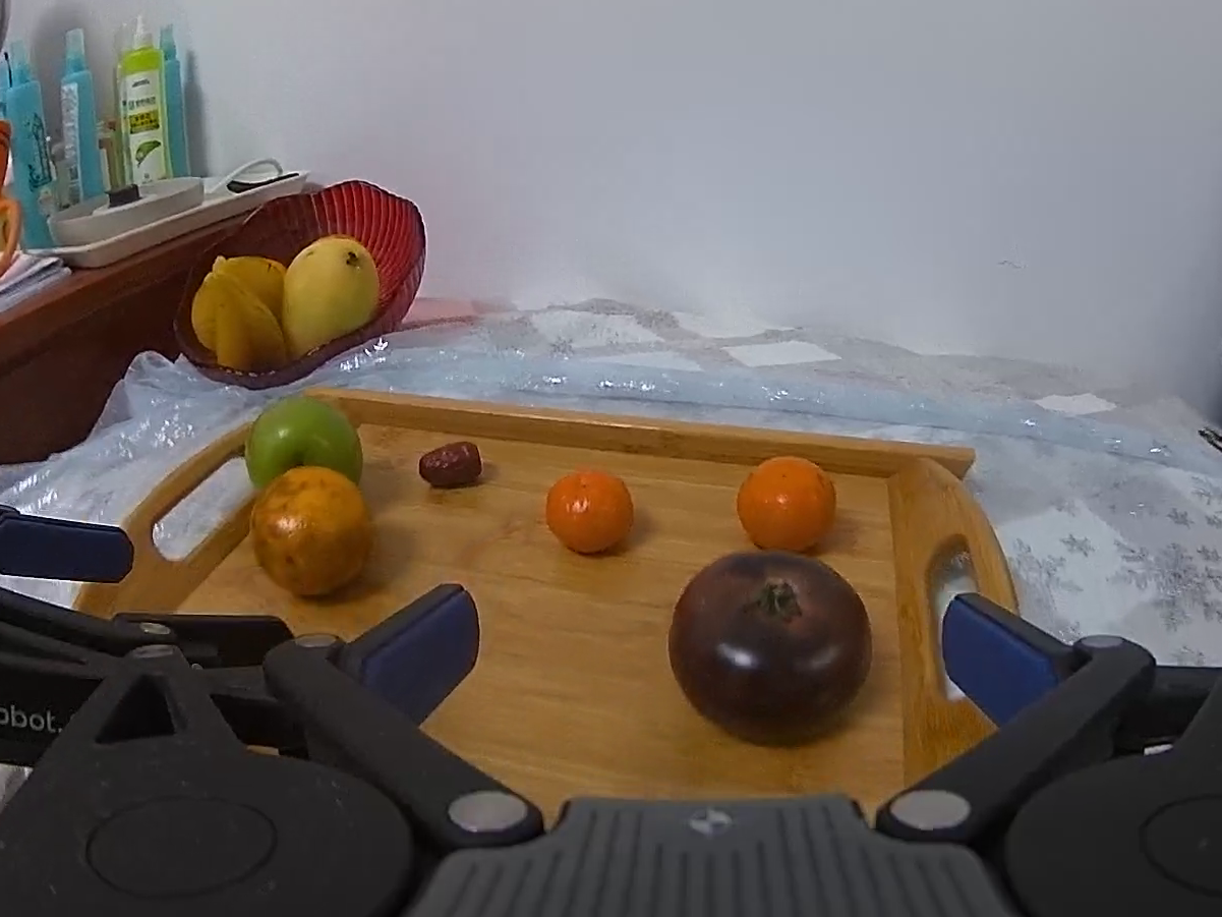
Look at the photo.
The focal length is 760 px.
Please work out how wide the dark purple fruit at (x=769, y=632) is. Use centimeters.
6
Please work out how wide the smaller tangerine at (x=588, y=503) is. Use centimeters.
4
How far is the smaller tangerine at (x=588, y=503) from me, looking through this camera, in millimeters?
305
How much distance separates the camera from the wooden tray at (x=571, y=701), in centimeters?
24
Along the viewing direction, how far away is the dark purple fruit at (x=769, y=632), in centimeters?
22
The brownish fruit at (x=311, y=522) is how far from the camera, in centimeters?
26
